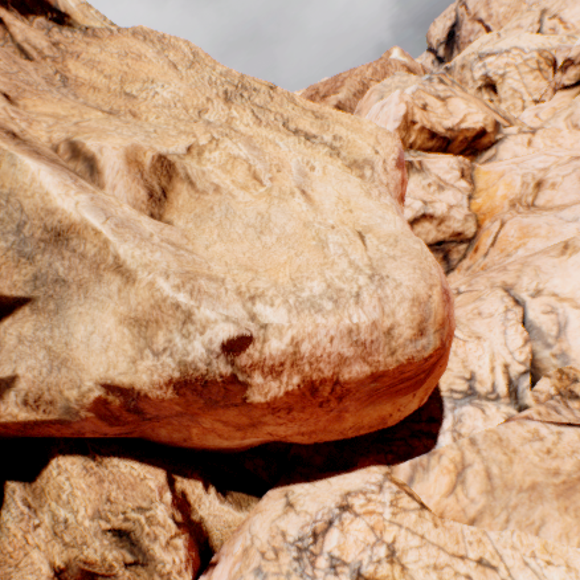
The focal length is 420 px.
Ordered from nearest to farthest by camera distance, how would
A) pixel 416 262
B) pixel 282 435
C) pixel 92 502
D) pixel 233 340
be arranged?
pixel 233 340
pixel 416 262
pixel 282 435
pixel 92 502

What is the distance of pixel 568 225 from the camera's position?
11.3 metres

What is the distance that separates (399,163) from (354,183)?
6.23 ft

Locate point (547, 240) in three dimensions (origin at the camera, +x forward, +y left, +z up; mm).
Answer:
(11630, -7030, 1331)

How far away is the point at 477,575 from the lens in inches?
262

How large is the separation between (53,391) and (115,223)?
2621 millimetres

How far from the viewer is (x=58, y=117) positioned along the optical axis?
8.13m

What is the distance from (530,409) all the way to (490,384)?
91 centimetres

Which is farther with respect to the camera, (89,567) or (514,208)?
(514,208)

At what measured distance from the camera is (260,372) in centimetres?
508

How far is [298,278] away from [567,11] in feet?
246

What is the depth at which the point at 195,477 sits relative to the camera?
8388 millimetres

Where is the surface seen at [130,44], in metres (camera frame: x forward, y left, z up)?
(13.12, 4.77, 7.31)

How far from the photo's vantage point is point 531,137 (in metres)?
17.0

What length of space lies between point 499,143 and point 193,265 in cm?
1618

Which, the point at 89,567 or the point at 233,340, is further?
the point at 89,567

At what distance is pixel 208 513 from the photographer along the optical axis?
8.29m

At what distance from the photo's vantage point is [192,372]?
16.4 ft

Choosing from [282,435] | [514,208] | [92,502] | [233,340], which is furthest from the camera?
[514,208]

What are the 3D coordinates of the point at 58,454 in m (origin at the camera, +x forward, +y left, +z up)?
(7.42, 4.12, -2.95)

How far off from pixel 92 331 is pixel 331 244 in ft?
11.1

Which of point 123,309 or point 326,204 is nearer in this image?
point 123,309

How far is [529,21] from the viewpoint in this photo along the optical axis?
61.6m
